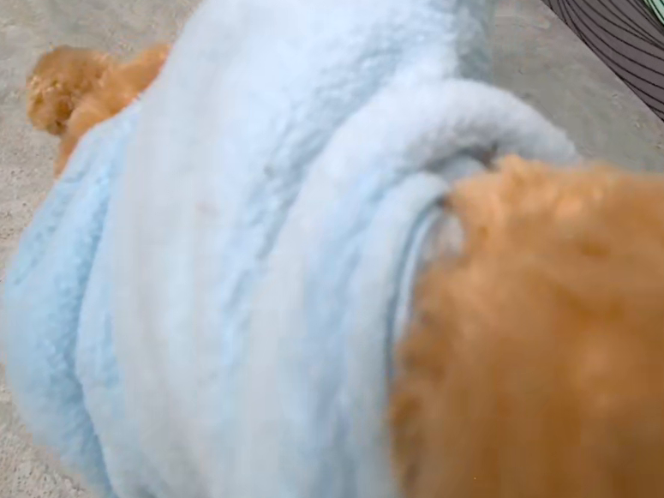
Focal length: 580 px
Q1. Find the difference in distance from the camera, point (25, 182) versus point (259, 22). Report lengths in millimetres.
A1. 232mm.

Q2. So how far away from us is point (456, 20) in this picture (millimetres)?
A2. 85mm.

Q3. Camera-to-point (288, 134) range (millimetres)?
A3. 76mm.

Q4. Please report the distance between the lens and point (281, 106). Report lengths in millimetres.
A4. 77mm.

Q5. Distance of point (211, 172) from the lens (millimetres)?
A5. 80mm.

Q6. how far is it point (259, 22) to point (211, 172)
Report lengths in millimetres.
A6. 23mm.

Q7. How far is point (328, 89) from me, looking through this camera (millimetres)?
A7. 77mm.

